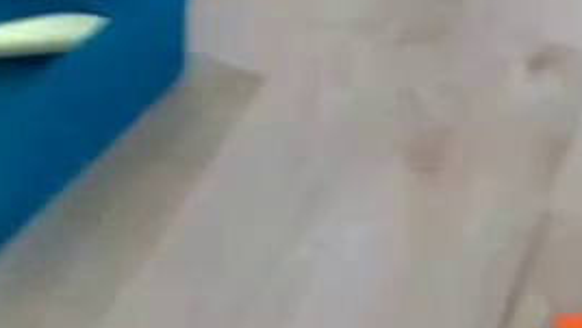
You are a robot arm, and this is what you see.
(1) How far into the scene is the spot at (561,14), counting from the camera in inches? Format: JSON
Solution: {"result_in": 15.1}
(2) How much farther than the spot at (127,59) is the spot at (322,46) from the camera in inches? Format: JSON
Solution: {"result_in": 2.6}
(3) Work out how far the spot at (55,20) is from the camera's viewpoint. Give it in inches. Format: JSON
Solution: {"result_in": 13.8}
(4) depth from camera for the spot at (285,289)
Give it in inches. Format: JSON
Solution: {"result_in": 11.3}
